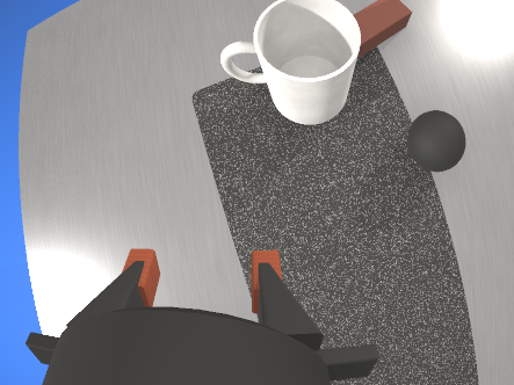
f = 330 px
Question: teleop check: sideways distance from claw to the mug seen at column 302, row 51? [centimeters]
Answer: Right by 7.7 centimeters.

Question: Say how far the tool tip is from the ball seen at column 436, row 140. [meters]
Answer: 0.217 meters.

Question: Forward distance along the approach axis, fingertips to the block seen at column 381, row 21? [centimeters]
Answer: 22.8 centimeters.

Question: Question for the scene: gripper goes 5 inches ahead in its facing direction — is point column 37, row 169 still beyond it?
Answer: Yes.

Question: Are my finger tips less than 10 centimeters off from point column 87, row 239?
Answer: No.

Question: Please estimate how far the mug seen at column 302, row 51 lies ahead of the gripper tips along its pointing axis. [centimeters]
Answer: 23.9 centimeters.

